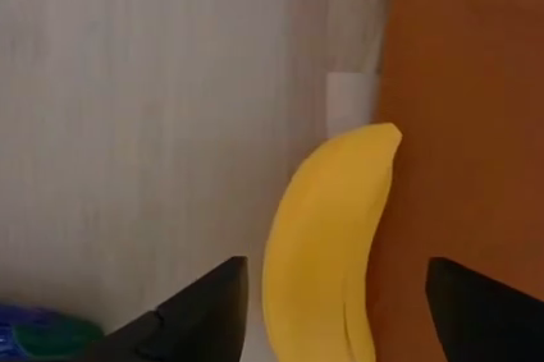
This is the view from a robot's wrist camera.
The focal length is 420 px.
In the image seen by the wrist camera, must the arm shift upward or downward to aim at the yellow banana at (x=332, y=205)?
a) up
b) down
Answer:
a)
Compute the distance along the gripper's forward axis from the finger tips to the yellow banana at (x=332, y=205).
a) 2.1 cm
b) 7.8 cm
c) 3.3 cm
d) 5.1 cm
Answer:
a)
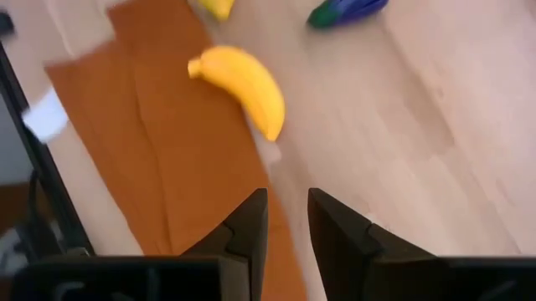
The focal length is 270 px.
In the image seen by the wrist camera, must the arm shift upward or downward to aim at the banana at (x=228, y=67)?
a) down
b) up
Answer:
b)
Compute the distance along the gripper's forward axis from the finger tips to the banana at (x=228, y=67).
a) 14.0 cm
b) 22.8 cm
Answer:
a)
